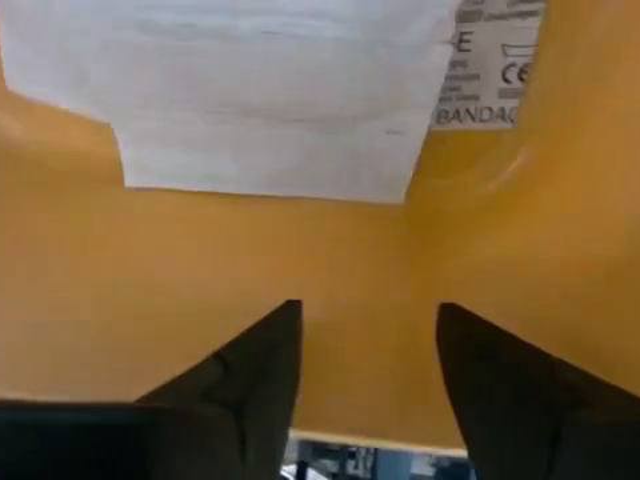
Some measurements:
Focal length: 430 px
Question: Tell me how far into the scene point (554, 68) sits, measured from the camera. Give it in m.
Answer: 0.11 m

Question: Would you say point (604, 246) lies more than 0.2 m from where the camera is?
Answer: No

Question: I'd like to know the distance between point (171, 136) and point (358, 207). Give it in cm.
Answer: 6 cm

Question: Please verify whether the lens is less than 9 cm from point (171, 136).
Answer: No

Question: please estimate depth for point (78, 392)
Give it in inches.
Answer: 4 in

